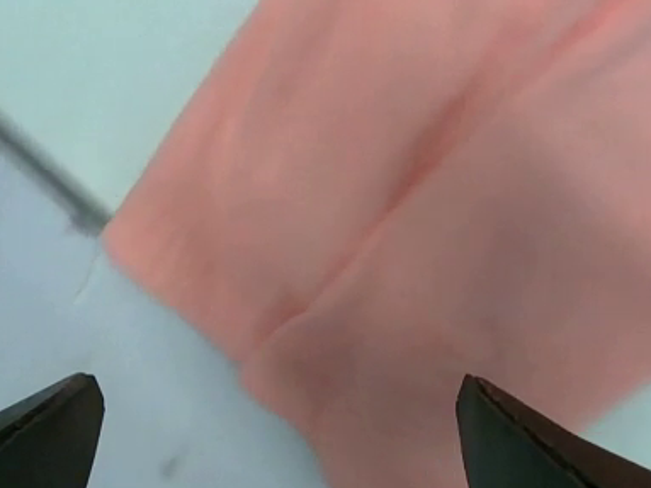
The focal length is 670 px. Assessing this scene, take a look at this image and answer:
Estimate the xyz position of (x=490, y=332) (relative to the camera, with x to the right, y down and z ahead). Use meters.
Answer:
(0.060, 0.032, 0.242)

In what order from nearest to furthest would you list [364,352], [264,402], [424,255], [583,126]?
[583,126] → [424,255] → [364,352] → [264,402]

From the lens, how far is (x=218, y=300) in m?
0.28

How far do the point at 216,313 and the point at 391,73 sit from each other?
0.12m

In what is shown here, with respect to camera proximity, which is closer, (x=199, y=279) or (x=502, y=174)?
(x=502, y=174)

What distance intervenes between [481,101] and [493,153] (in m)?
0.02

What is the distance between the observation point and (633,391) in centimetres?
23.0

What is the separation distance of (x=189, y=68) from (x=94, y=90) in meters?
0.04

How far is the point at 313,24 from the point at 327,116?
0.03 m

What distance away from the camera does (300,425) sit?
0.28 m

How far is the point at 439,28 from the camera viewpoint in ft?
0.71

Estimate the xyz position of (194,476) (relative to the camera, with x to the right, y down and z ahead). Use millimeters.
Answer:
(-64, 113, 313)

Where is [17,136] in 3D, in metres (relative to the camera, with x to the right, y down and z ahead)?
(-0.132, -0.046, 0.286)

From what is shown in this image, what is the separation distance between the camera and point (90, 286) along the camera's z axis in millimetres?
296

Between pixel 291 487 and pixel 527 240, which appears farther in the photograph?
pixel 291 487

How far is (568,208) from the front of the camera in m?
0.22

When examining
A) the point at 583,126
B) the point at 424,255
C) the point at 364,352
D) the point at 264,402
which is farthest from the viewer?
the point at 264,402

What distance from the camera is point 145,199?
0.904ft

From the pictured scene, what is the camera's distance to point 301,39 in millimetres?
234

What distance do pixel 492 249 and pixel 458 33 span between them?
0.07m

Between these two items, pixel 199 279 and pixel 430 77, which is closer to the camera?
pixel 430 77

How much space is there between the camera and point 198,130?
258 mm
